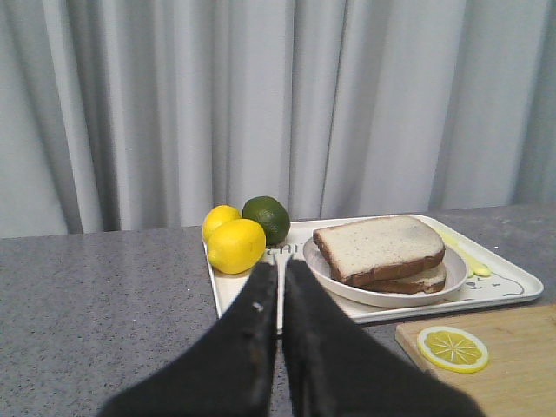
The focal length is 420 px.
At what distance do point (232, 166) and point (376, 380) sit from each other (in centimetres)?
66.5

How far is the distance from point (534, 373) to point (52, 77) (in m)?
0.66

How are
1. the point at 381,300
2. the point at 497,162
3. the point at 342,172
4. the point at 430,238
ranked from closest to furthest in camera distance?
the point at 381,300
the point at 430,238
the point at 342,172
the point at 497,162

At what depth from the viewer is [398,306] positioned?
44.3 centimetres

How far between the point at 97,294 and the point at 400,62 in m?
0.61

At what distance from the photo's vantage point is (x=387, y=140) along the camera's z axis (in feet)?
2.61

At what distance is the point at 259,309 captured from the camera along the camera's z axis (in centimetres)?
9.2

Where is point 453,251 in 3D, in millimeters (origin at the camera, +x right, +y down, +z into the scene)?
(220, 79, 540)

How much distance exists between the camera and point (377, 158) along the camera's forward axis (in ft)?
2.65

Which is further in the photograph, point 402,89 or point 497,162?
point 497,162

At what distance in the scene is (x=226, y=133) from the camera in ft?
2.31

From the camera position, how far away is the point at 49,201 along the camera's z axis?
63.5 centimetres

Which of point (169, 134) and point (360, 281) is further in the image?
point (169, 134)

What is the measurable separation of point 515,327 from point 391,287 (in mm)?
121

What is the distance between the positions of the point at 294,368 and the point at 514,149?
862 millimetres

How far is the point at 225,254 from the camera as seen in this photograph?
50.3cm

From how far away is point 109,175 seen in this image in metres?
0.68

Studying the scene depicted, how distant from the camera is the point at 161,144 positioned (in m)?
0.69

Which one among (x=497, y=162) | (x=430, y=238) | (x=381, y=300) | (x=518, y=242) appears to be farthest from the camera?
(x=497, y=162)

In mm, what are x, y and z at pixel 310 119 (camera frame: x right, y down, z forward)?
(52, -114, 699)

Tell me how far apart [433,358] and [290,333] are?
305 millimetres

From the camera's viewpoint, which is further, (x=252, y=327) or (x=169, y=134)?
(x=169, y=134)

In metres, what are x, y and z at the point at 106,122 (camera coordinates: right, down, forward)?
(-0.264, -0.103, 0.658)
